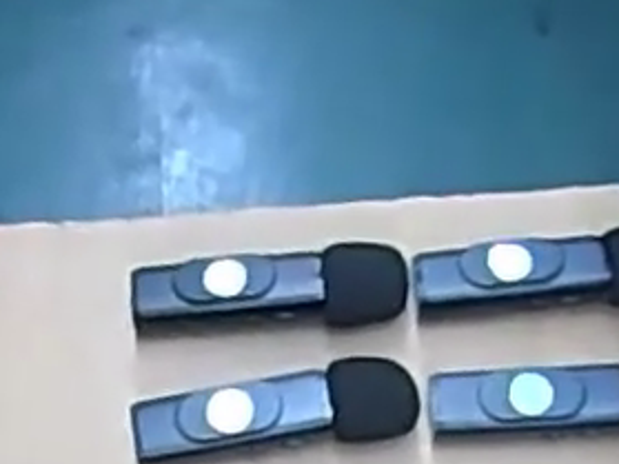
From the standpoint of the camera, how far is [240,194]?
37.1 cm

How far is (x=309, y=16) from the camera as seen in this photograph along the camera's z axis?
399mm

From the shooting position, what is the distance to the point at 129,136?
37.6cm

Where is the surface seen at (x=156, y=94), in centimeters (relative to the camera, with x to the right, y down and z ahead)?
(-4.0, -3.6, 38.1)

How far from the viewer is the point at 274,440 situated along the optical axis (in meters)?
0.328

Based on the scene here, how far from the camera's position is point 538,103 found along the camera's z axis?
1.240ft

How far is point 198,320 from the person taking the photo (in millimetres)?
344

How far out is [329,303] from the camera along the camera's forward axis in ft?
1.129

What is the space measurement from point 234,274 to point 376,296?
0.034 m

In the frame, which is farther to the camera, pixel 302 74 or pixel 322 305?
pixel 302 74

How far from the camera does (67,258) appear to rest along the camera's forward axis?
13.94 inches

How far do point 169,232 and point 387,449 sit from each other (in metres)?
0.076

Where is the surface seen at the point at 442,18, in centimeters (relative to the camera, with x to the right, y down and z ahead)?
(3.5, -5.6, 39.6)

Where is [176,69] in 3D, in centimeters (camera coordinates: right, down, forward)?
(-3.5, -4.2, 38.6)

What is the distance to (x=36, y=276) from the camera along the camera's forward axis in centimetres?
35.2

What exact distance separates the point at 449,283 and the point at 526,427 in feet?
0.133

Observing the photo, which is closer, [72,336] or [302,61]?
[72,336]

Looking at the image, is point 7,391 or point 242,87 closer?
point 7,391

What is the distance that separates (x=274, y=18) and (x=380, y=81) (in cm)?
3.5

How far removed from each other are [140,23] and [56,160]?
0.048 m
